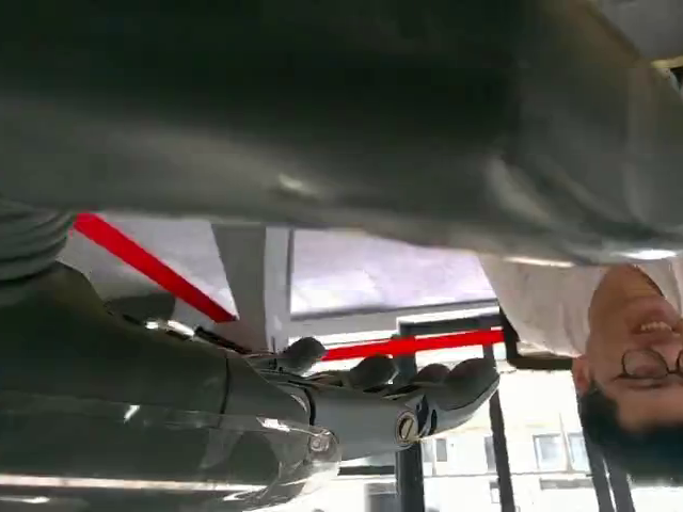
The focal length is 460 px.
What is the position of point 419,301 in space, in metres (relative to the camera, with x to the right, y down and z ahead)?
(0.562, 0.323, 3.264)

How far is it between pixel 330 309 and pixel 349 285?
0.468m

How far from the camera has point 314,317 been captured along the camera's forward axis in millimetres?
3616

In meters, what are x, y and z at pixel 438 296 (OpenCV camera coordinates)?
(0.675, 0.279, 3.179)

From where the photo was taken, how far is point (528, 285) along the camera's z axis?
2.767 feet

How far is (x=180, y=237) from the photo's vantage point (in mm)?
2650

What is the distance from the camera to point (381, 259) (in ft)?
8.988

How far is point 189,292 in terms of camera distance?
3.968ft

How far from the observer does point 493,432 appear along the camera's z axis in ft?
10.144

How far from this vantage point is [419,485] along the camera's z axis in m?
3.037

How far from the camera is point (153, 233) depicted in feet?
8.579

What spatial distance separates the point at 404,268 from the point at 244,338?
1.697 meters

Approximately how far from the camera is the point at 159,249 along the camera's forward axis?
2785mm

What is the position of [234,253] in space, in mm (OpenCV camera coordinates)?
(-321, -8, 1419)
